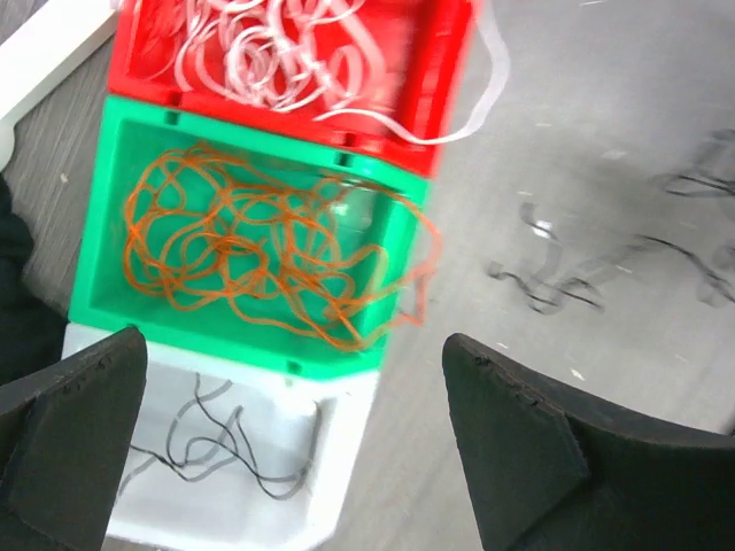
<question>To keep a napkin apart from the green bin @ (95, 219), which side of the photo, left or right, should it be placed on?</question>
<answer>right</answer>
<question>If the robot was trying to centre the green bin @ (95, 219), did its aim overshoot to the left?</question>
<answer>no</answer>
